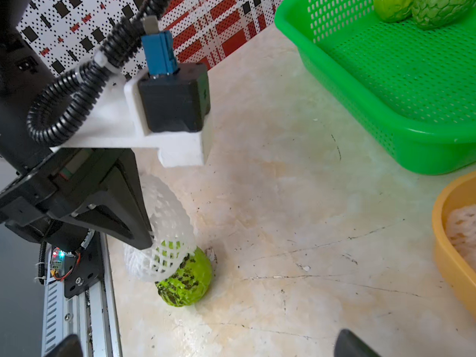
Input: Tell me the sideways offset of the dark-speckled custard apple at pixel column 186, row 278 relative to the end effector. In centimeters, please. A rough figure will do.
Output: left by 2 centimeters
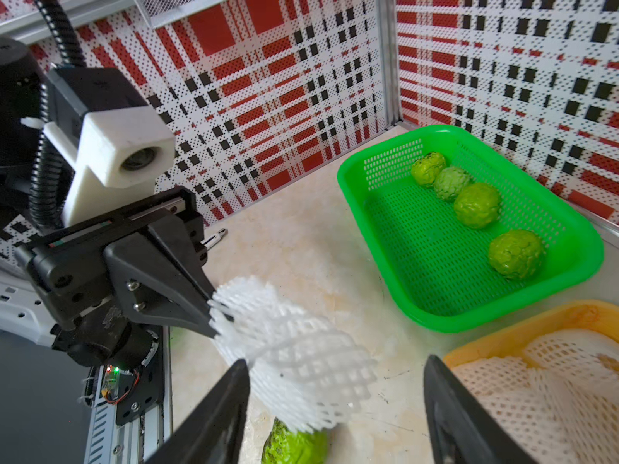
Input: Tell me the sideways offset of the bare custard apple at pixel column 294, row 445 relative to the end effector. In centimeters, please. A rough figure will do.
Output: left by 4 centimeters
